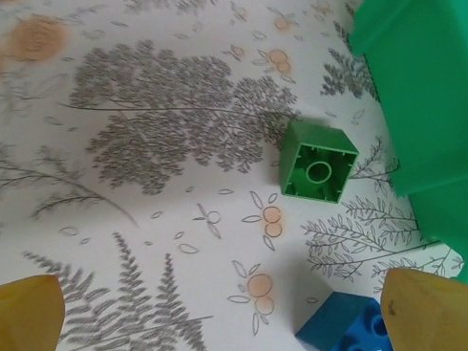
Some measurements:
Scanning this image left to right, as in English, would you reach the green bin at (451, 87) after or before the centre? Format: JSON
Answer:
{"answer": "after"}
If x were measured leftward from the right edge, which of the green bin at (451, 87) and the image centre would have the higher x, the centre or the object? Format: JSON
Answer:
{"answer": "the centre"}
